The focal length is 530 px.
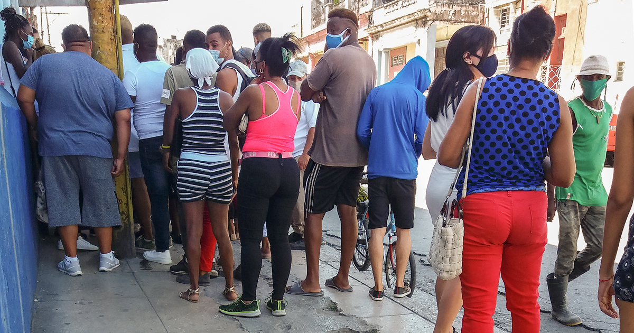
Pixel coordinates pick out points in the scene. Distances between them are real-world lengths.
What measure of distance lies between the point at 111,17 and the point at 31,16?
16925 mm

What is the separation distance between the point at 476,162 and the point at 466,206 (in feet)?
0.68

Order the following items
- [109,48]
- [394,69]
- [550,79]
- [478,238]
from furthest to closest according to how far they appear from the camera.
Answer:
[394,69] > [550,79] > [109,48] > [478,238]

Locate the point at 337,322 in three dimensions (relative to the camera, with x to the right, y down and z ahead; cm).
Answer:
(15, 111, 375)

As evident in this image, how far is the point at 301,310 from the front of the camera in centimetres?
395

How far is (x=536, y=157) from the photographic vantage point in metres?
2.35

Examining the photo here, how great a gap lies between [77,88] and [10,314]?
2438mm

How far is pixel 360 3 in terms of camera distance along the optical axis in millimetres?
29938

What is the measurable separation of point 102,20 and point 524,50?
3768 millimetres

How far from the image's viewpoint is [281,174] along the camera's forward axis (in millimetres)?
3625

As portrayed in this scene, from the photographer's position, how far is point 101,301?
384 cm

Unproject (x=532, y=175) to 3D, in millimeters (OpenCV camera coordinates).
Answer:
(973, 42, 2377)

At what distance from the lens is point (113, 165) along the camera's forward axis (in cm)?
462

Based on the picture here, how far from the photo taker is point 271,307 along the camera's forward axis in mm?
3834

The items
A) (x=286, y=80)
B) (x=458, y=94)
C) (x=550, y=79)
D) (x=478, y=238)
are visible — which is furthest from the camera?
(x=550, y=79)

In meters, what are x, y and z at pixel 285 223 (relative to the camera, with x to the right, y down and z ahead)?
(-0.23, 0.40, 3.75)

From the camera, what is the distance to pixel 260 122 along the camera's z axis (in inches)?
141

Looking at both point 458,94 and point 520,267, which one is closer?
point 520,267

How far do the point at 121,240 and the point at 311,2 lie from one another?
110 ft

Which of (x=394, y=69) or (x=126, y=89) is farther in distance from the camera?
(x=394, y=69)

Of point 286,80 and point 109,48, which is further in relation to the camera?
point 286,80

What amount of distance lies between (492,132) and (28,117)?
3677 millimetres

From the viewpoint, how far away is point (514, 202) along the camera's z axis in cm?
233
